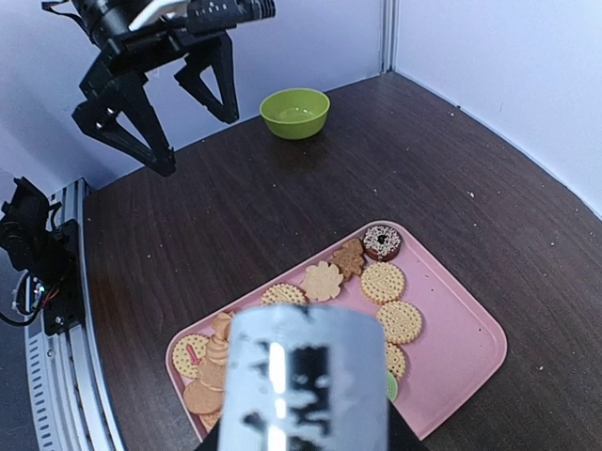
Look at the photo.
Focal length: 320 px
How far away is the tan ridged cookie at (x=283, y=293) from the hand's fingertips? [inches]
9.3 in
I'm aiming for the pink tray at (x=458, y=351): left or right from here?
Right
How far ahead of your fingertips is the pink tray, counting only the way the gripper faces? [inches]
5.6 in
